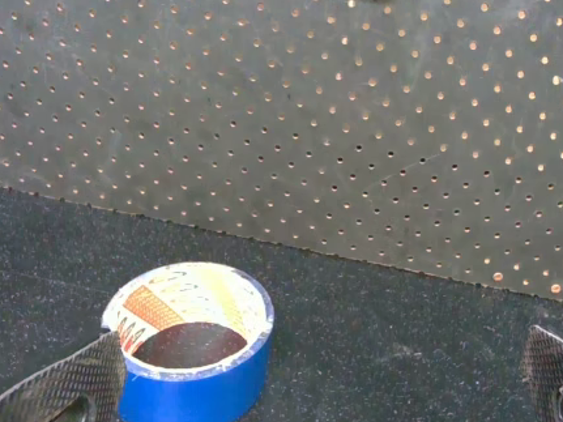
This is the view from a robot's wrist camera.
Left or right of the claw is the blue tape roll @ (179, 401)?
Left.

How far does the hand need to go straight ahead to be even with the blue tape roll @ (179, 401)?
6.6cm.

wrist camera: gripper needs up or down to point at the blue tape roll @ (179, 401)?
Down.

